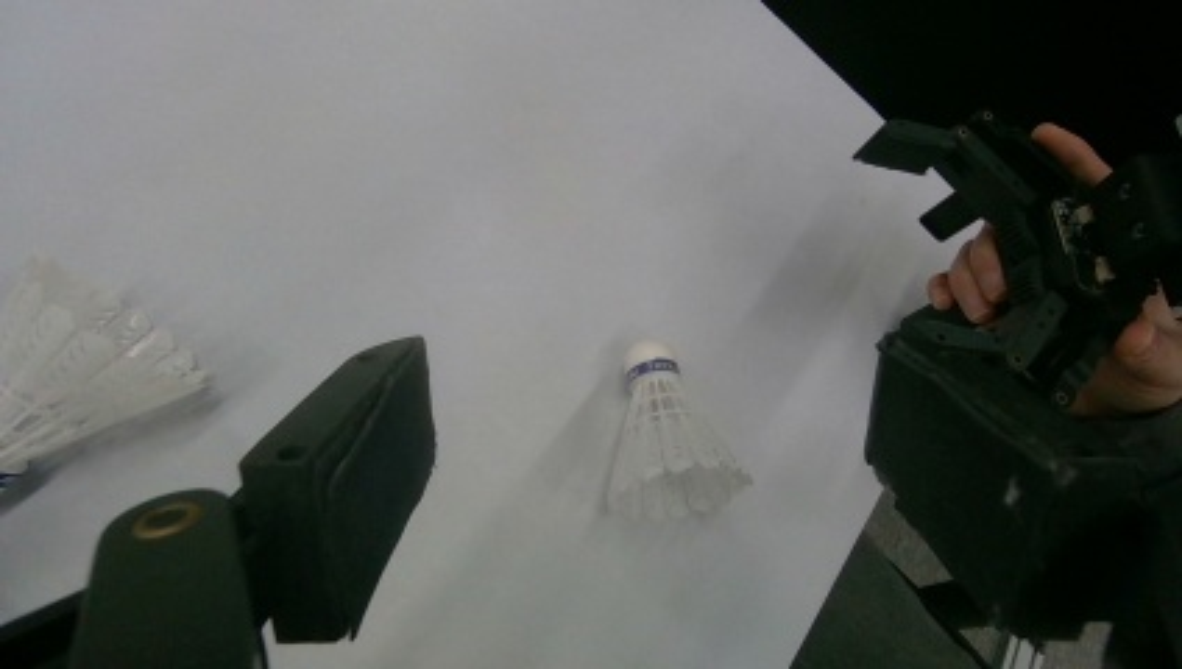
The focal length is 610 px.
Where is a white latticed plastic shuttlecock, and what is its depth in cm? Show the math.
Position in the image: (96, 369)
Edges: (23, 274), (101, 428)
Span in the image = √((101 - 23)² + (428 - 274)²) = 173 px
Physical span ≈ 5.5 cm
Distance = focal length × physical span / span in the image = 610 × 5.5 / 173 = 19.4 cm
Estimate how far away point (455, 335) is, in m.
0.28
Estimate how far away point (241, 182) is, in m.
0.27
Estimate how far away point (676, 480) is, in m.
0.29
